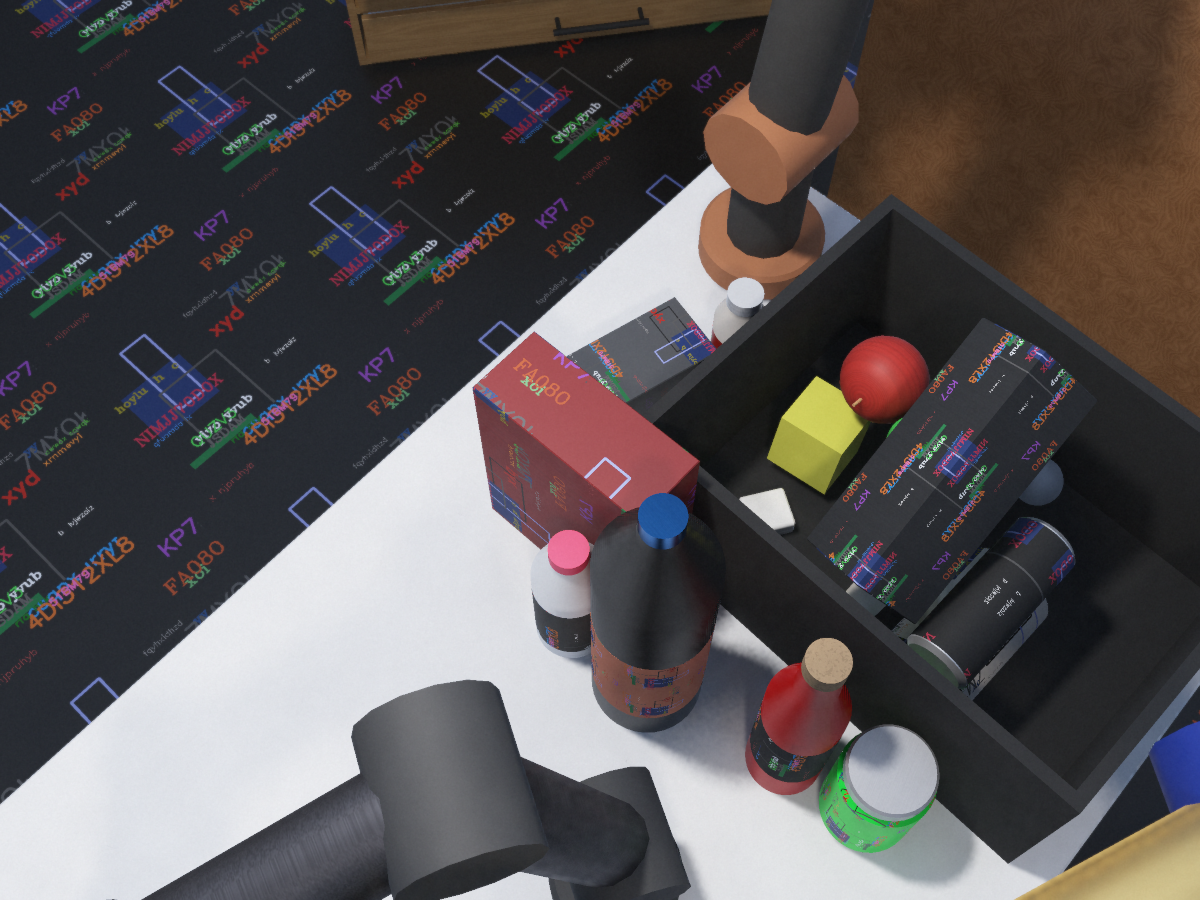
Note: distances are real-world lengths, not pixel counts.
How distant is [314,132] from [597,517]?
1.416 m

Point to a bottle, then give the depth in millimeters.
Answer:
(653, 612), 838 millimeters

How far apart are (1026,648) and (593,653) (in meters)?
0.364

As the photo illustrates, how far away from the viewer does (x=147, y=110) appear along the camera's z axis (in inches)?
86.54

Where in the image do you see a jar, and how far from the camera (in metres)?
(879, 788), 0.919 metres

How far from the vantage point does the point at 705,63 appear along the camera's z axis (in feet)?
7.371

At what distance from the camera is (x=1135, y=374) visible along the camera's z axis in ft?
3.303

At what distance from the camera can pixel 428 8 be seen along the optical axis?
2.154 metres

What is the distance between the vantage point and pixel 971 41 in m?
1.349

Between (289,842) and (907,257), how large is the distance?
2.340 ft

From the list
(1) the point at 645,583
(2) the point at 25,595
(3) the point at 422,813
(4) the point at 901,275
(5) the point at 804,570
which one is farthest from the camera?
(2) the point at 25,595

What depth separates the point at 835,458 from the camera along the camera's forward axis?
1.088 metres

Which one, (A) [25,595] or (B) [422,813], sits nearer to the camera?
(B) [422,813]

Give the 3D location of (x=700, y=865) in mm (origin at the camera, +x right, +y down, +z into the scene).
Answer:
(75, 311, 1006)

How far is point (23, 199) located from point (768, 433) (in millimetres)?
1464

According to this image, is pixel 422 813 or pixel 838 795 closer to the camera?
pixel 422 813

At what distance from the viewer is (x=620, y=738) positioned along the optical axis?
1051 millimetres

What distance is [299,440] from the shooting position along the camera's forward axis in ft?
6.286

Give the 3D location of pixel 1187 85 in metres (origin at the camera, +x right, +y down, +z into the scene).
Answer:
(0.527, -0.327, 1.205)
